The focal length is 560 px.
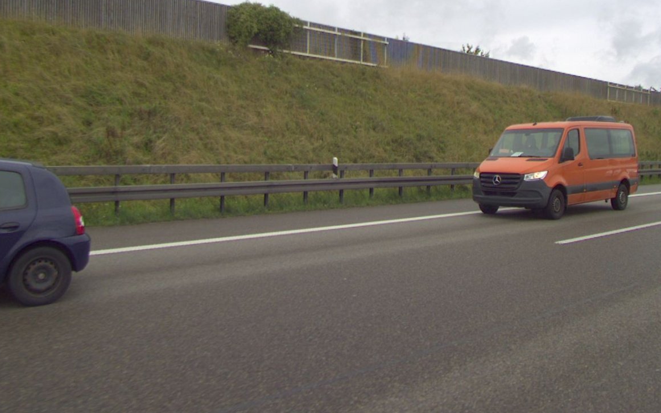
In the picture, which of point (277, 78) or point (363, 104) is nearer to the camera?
point (277, 78)

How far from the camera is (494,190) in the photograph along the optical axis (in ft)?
45.1

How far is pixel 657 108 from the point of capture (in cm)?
5755

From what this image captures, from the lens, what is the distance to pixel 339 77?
2905 cm

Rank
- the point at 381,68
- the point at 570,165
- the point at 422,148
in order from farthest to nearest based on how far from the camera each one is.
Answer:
the point at 381,68
the point at 422,148
the point at 570,165

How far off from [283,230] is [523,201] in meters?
5.73

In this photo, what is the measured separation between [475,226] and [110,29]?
18.1m

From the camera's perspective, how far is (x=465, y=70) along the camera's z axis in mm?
39874

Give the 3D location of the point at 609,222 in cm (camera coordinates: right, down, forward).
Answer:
(594, 30, 1223)

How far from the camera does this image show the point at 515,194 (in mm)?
13302

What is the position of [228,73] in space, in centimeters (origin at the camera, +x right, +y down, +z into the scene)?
(-445, -560, 2424)

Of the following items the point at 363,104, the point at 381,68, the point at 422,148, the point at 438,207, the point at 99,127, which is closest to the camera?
the point at 438,207

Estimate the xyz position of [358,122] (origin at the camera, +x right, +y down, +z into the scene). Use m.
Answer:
(1.27, -3.67, 25.19)

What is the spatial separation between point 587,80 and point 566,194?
145ft

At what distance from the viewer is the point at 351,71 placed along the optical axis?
30.1m

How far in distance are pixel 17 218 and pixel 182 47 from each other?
66.9ft

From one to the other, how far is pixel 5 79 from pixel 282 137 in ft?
31.6

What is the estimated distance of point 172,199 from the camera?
13375mm

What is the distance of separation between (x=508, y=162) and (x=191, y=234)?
25.3ft

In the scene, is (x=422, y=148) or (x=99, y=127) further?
(x=422, y=148)

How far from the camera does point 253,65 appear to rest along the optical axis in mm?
26158

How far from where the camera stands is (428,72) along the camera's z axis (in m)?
34.9

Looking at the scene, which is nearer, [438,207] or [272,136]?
[438,207]
